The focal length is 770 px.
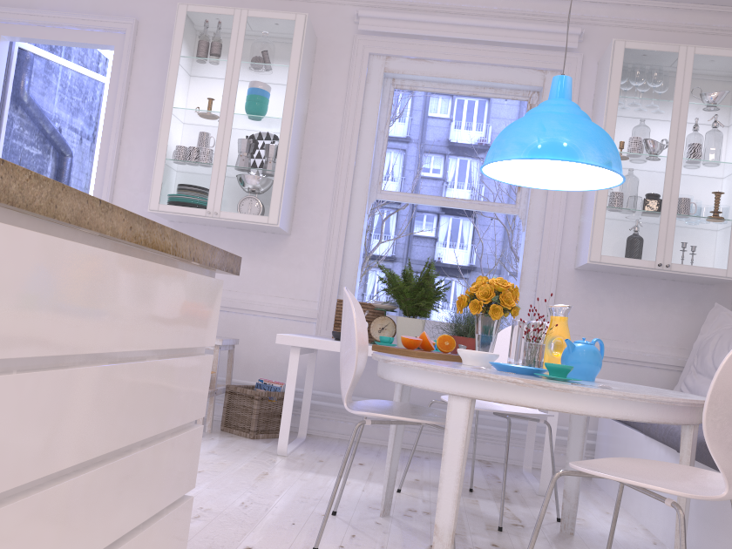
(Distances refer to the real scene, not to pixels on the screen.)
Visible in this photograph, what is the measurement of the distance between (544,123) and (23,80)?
422 cm

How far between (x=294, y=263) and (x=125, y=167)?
1323 mm

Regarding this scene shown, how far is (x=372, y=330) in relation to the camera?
443 cm

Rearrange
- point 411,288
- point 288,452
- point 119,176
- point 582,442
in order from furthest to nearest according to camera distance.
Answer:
point 119,176, point 411,288, point 288,452, point 582,442

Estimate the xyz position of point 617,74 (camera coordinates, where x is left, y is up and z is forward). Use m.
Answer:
(-1.44, 1.15, 4.50)

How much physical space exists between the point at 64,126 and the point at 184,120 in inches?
69.1

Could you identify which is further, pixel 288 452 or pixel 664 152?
pixel 664 152

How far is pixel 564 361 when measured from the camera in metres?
2.72

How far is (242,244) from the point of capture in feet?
16.4

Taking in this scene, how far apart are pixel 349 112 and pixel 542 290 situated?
65.8 inches

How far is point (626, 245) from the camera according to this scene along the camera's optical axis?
4.43 meters

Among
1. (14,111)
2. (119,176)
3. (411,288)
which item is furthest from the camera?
(14,111)

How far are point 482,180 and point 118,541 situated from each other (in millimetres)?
4090

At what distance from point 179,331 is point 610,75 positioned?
12.3ft

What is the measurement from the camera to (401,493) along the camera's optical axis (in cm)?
343

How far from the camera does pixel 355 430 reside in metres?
2.44

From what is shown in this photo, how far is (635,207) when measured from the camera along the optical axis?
4.44 m

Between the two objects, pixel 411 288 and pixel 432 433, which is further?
pixel 432 433

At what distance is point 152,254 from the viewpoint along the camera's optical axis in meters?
1.30

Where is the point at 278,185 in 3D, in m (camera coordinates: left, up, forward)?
(0.52, 0.53, 4.61)

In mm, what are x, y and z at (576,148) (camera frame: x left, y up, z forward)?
(-775, 464, 2883)

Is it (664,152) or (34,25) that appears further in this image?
(34,25)

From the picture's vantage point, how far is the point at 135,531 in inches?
53.7
